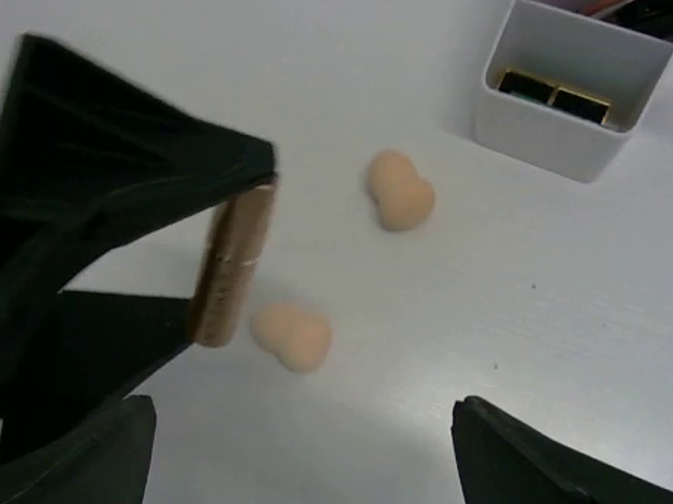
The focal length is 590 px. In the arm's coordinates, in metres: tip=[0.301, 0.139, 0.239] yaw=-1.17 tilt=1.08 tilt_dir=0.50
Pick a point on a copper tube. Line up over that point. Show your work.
Copper tube: at (240, 221)
Going straight down, the gripper lands at: (380, 434)
Error right in the image: about -0.027 m
Error up in the image: about 0.066 m
Image right, in the arm's axes = (cos(yaw), sin(yaw)) = (cos(-1.17), sin(-1.17)) = (0.390, -0.921)
Image up, in the arm's axes = (-sin(yaw), cos(yaw)) = (0.921, 0.390)
Move = error right * image right + error up * image up = -0.027 * (0.390, -0.921) + 0.066 * (0.921, 0.390) = (0.050, 0.051) m
Target = tip + move = (0.301, 0.139) + (0.050, 0.051) = (0.351, 0.190) m
Length of the move = sqrt(0.050^2 + 0.051^2) = 0.071 m
Already lined up (within 0.02 m)? 0.071 >= 0.02, so no
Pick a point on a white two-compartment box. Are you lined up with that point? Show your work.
White two-compartment box: at (613, 63)
Going straight down, the gripper lands at: (380, 434)
Error right in the image: about 0.151 m
Error up in the image: about 0.214 m
Image right, in the arm's axes = (cos(yaw), sin(yaw)) = (cos(-1.17), sin(-1.17)) = (0.390, -0.921)
Image up, in the arm's axes = (-sin(yaw), cos(yaw)) = (0.921, 0.390)
Move = error right * image right + error up * image up = 0.151 * (0.390, -0.921) + 0.214 * (0.921, 0.390) = (0.256, -0.056) m
Target = tip + move = (0.301, 0.139) + (0.256, -0.056) = (0.557, 0.083) m
Length of the move = sqrt(0.256^2 + (-0.056)^2) = 0.262 m
Lined up (within 0.02 m)? 0.262 >= 0.02, so no
